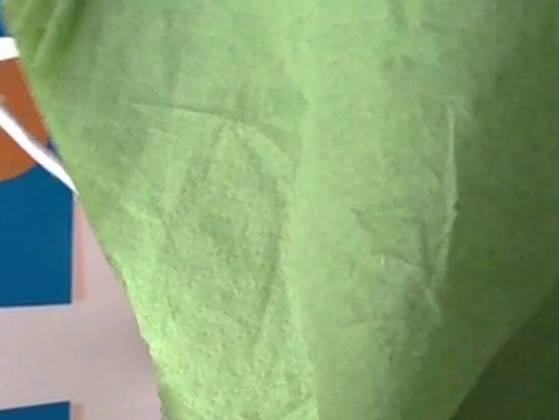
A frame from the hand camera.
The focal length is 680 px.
between the spot at (343,164) and the spot at (176,86) which is further from camera -> spot at (176,86)
I'd like the distance from the camera to the spot at (234,284). (Unit: inches) -> 4.1
Is the spot at (143,362) in front of the spot at (281,123), as seen from the camera? (yes/no) -> no
what is distance of the spot at (143,233) to the camera
(Unit: inches) -> 4.4
depth from camera for the spot at (251,408)
(Unit: inches) -> 3.8
What's the 3D distance the spot at (234,284) to the spot at (343,164) (inches)? -> 1.2
